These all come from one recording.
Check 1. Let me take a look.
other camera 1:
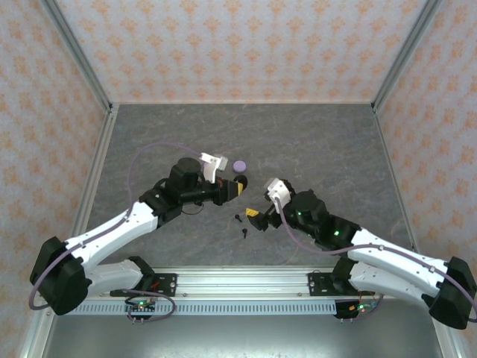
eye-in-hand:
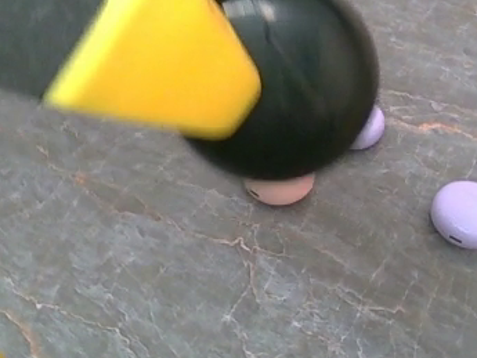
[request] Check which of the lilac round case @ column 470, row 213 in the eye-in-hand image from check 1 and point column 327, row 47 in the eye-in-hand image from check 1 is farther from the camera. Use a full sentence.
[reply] Measured from the camera, the farther of the lilac round case @ column 470, row 213 in the eye-in-hand image from check 1 and point column 327, row 47 in the eye-in-hand image from check 1 is the lilac round case @ column 470, row 213 in the eye-in-hand image from check 1.
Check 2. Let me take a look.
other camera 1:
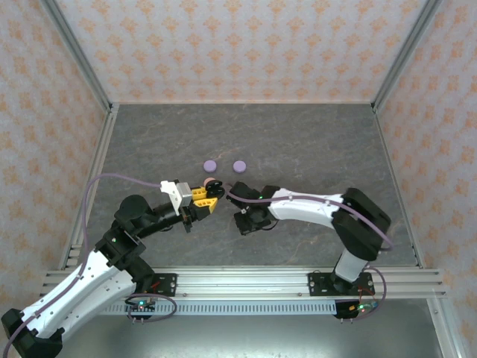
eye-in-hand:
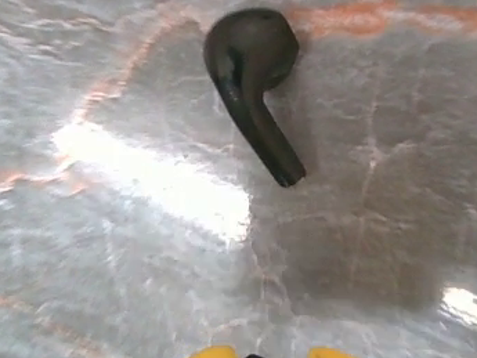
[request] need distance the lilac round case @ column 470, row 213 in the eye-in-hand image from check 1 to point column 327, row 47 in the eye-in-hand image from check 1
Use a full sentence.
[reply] The distance of the lilac round case @ column 470, row 213 in the eye-in-hand image from check 1 from point column 327, row 47 in the eye-in-hand image from check 1 is about 10.1 inches.
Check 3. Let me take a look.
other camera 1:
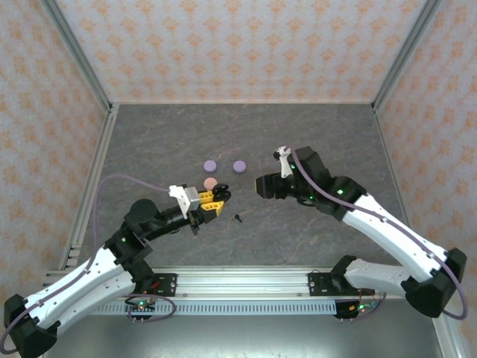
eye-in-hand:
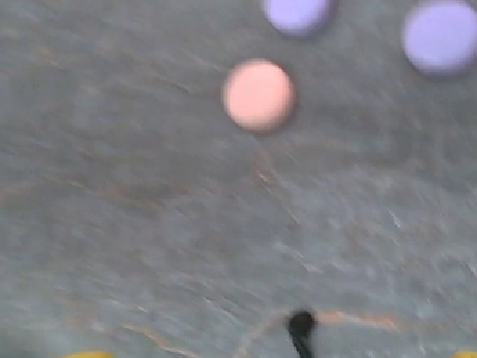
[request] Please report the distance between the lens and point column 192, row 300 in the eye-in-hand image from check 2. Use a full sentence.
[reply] The estimated depth of point column 192, row 300 in the eye-in-hand image from check 2 from the camera is 4.7 inches.
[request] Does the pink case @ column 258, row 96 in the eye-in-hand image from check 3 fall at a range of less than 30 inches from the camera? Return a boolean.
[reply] true
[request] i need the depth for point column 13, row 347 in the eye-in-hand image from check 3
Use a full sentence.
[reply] Point column 13, row 347 in the eye-in-hand image from check 3 has a depth from the camera of 16.8 inches.
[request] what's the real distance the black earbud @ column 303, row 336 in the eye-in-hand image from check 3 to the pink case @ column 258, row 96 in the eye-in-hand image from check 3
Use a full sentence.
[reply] The black earbud @ column 303, row 336 in the eye-in-hand image from check 3 and the pink case @ column 258, row 96 in the eye-in-hand image from check 3 are 6.3 inches apart.
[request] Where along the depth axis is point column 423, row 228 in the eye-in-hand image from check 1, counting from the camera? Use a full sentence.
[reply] The estimated depth of point column 423, row 228 in the eye-in-hand image from check 1 from the camera is 13.8 inches.
